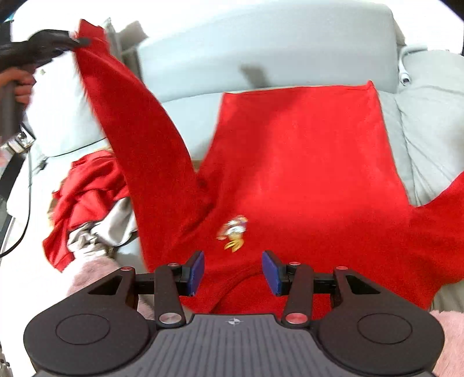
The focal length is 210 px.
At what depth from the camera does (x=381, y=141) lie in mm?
305

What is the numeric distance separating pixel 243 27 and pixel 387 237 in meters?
0.609

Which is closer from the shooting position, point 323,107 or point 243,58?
point 323,107

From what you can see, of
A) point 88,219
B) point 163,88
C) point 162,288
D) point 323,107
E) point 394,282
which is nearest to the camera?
point 162,288

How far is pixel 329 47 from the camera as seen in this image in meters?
0.404

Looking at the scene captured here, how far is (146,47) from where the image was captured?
586 mm

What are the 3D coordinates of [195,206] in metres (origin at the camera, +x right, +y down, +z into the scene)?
(-0.051, 0.000, 0.308)

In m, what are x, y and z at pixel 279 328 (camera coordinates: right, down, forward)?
(0.013, 0.034, 0.052)

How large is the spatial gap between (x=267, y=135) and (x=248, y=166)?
3.38 inches

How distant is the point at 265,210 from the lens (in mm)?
303

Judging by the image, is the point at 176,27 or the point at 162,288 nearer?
the point at 162,288

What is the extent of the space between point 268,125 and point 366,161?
209 mm

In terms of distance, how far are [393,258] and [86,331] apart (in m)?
0.285

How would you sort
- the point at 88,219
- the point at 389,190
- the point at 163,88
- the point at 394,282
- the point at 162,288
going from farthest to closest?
the point at 163,88 → the point at 88,219 → the point at 389,190 → the point at 394,282 → the point at 162,288

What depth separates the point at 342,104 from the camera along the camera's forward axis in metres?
0.386

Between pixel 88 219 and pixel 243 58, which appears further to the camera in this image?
pixel 243 58

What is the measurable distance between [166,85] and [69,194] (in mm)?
557

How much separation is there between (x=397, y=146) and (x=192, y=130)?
18.15 inches

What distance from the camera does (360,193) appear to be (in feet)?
0.882

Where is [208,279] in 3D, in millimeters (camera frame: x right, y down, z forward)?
(-28, 91, 253)

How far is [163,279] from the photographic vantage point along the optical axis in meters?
0.081

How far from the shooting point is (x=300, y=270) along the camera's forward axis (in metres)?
0.088

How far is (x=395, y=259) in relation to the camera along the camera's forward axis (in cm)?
19.8
